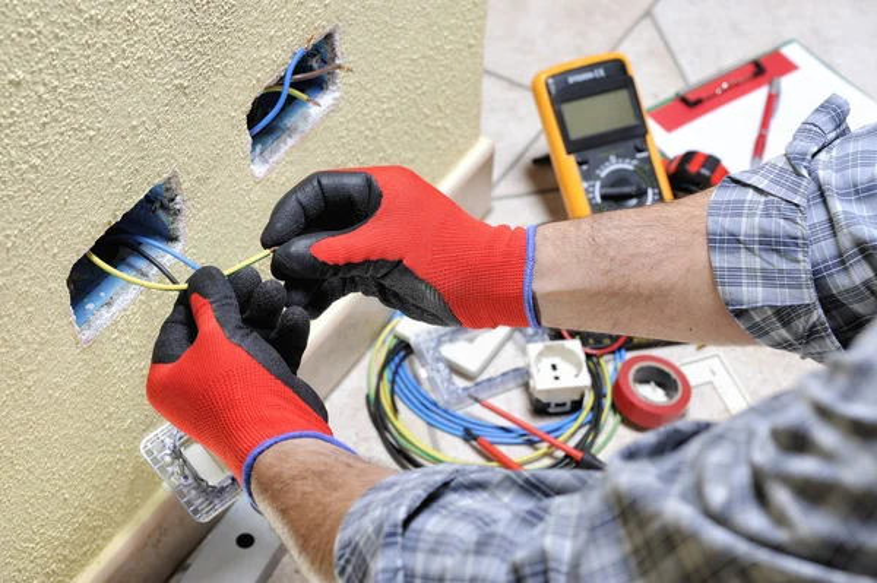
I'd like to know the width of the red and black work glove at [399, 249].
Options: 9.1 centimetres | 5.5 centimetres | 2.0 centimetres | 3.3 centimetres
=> 9.1 centimetres
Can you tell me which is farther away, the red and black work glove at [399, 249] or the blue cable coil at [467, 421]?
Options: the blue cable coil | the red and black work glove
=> the blue cable coil
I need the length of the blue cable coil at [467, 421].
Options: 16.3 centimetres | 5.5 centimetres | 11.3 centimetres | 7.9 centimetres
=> 16.3 centimetres
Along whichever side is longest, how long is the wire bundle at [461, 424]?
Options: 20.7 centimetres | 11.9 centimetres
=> 20.7 centimetres
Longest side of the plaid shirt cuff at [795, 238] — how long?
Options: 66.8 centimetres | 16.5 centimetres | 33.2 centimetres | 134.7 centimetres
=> 16.5 centimetres
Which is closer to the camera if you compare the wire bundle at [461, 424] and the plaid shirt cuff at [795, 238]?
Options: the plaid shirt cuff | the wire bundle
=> the plaid shirt cuff
